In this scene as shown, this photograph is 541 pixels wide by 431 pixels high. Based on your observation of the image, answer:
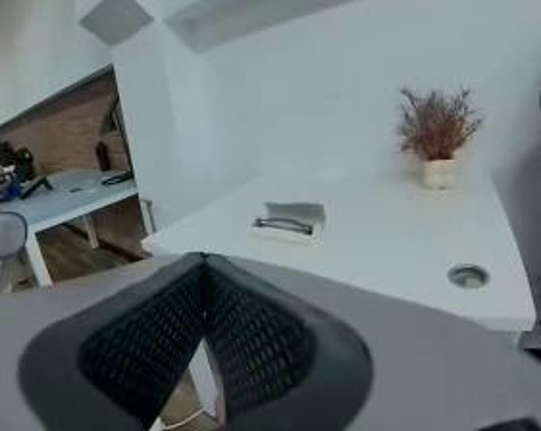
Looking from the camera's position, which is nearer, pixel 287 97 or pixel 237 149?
pixel 287 97

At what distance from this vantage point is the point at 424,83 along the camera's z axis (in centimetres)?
76.8

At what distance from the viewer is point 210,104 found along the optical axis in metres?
1.170

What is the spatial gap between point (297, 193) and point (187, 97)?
0.609 meters

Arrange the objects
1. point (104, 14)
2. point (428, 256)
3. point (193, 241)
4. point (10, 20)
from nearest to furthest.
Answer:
1. point (428, 256)
2. point (193, 241)
3. point (104, 14)
4. point (10, 20)

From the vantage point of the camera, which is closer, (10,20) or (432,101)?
(432,101)

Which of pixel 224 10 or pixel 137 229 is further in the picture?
pixel 137 229

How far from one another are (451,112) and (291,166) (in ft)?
1.901

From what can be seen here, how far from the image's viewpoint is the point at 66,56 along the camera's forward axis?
1459mm

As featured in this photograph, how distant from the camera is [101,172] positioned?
1759 millimetres

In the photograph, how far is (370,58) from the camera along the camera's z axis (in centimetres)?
80.3

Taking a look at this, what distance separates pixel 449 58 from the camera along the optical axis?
2.308ft

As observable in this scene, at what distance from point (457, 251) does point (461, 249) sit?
1.2cm

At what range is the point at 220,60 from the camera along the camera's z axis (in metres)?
1.050

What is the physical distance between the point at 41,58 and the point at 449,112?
2718 millimetres

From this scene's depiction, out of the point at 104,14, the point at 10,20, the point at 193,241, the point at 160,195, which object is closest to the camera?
the point at 193,241

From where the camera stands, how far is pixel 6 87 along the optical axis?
2.427m

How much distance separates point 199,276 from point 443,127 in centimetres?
78.1

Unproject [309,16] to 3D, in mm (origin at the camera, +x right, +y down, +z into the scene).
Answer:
(155, -642, 818)

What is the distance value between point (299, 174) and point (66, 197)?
116.8cm

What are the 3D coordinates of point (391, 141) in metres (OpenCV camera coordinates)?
(0.388, -0.213, 0.893)

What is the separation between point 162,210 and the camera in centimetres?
133.6

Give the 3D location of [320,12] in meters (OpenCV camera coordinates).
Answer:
(0.192, -0.638, 0.795)
